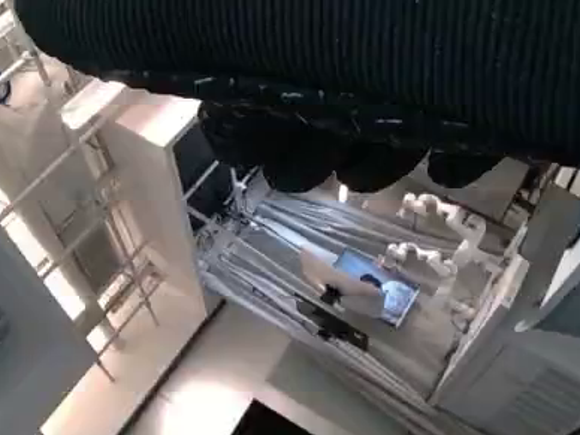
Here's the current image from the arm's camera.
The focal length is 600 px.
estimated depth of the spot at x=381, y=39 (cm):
6.4
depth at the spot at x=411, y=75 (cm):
6.5
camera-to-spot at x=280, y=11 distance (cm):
6.7
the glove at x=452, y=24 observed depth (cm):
6.1
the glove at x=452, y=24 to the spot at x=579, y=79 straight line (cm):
1.3
